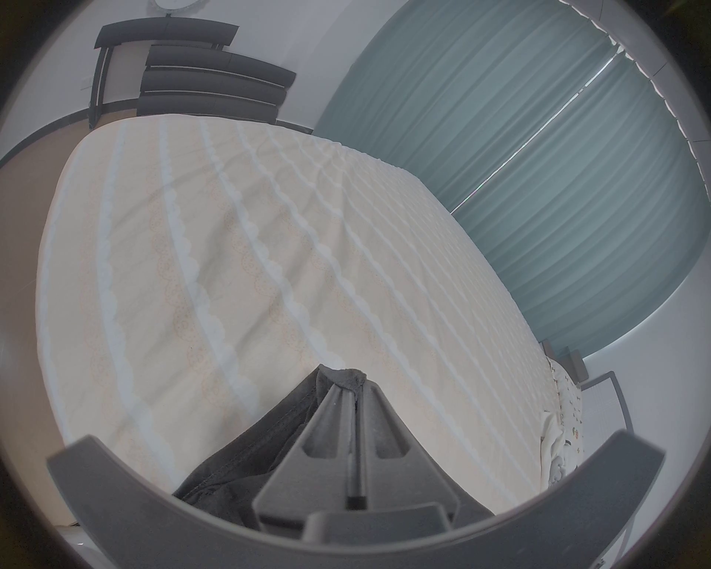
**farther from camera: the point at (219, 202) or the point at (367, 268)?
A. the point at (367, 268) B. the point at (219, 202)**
A

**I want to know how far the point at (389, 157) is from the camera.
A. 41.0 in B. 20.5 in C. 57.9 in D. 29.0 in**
C

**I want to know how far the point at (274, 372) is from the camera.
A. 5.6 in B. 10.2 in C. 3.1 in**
A

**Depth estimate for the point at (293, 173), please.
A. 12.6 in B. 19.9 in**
A

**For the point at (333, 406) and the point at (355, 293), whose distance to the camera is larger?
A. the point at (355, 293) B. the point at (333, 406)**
A

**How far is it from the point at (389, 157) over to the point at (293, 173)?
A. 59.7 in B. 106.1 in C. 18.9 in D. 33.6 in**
A

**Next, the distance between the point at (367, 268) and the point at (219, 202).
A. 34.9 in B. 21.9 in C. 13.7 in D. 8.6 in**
D

